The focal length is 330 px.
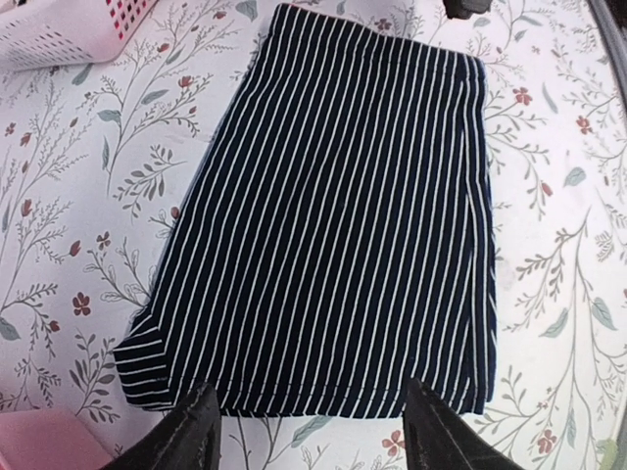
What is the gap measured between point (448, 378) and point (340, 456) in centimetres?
7.2

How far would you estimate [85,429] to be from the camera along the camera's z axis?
6.05 inches

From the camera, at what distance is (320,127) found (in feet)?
0.642

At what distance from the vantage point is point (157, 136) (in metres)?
0.208

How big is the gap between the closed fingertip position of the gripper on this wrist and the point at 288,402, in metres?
0.072

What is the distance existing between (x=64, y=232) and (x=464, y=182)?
26.9cm

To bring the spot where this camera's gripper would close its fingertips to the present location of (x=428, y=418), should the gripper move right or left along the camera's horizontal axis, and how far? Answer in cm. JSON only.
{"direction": "right", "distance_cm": 2.9}

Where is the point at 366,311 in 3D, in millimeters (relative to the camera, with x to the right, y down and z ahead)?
(29, 42, 167)

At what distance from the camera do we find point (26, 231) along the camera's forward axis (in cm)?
19.5

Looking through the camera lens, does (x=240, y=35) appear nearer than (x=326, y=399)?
No

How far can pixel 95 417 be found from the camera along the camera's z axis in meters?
0.160

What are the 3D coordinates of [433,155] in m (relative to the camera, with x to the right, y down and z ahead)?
(0.074, -0.046, 0.190)

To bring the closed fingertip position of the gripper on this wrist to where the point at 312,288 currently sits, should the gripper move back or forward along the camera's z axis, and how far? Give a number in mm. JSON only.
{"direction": "forward", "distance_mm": 78}

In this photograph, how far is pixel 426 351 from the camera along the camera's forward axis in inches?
6.32

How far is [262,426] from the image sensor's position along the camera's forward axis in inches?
6.27

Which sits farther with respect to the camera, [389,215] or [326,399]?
[389,215]

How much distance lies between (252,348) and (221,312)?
2.4 centimetres

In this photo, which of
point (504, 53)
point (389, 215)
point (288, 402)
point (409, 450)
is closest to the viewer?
point (409, 450)

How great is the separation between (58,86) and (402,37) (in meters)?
0.309

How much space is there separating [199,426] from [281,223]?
12.0 centimetres

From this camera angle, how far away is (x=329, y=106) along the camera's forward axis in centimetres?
20.0

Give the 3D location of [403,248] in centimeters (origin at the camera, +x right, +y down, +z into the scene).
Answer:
(5.0, 1.0, 17.6)

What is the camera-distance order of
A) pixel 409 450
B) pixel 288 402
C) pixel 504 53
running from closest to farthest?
pixel 409 450, pixel 288 402, pixel 504 53

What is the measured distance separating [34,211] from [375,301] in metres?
0.256

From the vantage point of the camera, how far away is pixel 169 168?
0.201 metres

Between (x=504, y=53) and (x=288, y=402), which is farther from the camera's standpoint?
(x=504, y=53)

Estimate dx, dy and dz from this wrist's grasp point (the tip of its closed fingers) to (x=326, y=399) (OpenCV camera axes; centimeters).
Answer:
(0.8, 3.4, 6.1)
